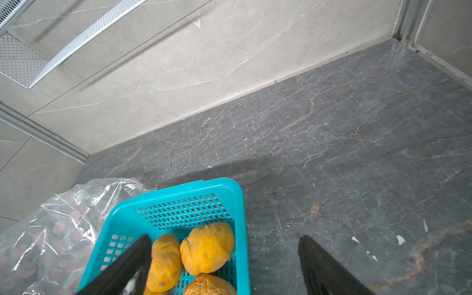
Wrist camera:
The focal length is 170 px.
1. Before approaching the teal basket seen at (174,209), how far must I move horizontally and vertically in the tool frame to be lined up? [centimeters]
It's 9.4 centimeters to the left and 13.0 centimeters down.
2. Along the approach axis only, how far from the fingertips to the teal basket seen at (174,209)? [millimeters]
Around 149 millimeters forward.
